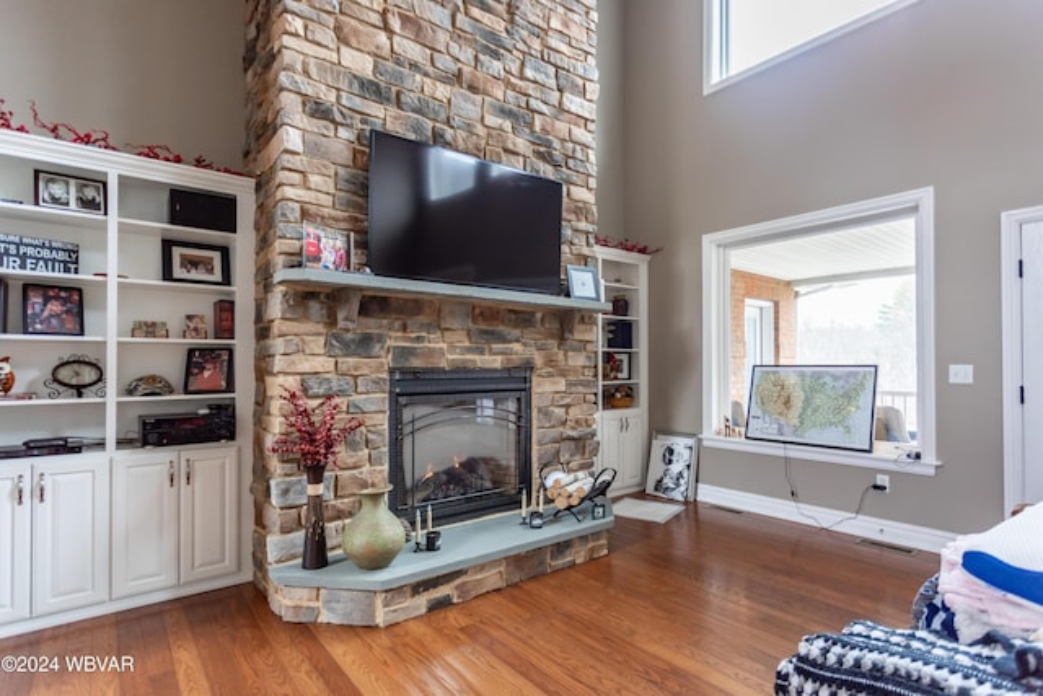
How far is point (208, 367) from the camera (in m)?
3.07
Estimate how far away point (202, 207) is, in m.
3.01
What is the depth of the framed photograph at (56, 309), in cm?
271.1
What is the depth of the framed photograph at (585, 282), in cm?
372.7
